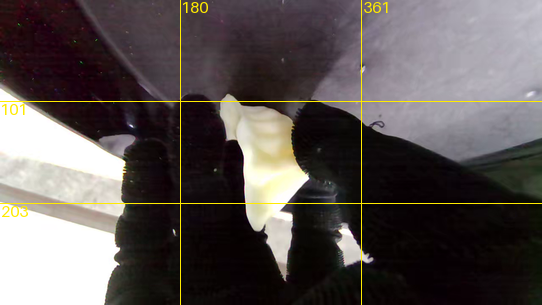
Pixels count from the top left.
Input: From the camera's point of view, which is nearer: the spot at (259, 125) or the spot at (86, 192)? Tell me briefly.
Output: That's the spot at (259, 125).
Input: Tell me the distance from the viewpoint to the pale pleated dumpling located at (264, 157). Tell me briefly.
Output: I'd say 120 millimeters.
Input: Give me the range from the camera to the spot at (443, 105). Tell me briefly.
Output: Close to 85 millimeters.
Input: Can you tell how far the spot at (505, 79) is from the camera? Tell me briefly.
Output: Looks like 71 millimeters.
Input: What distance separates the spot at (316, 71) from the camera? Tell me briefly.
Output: 84 millimeters or so.
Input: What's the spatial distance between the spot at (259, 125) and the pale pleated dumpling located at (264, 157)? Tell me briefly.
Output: I get 17 millimeters.
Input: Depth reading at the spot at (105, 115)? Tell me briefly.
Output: Maybe 107 millimeters.
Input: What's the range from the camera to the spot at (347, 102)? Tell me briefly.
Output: Maybe 95 millimeters.
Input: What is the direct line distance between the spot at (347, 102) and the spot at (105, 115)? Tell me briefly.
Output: Around 109 millimeters, point to point.
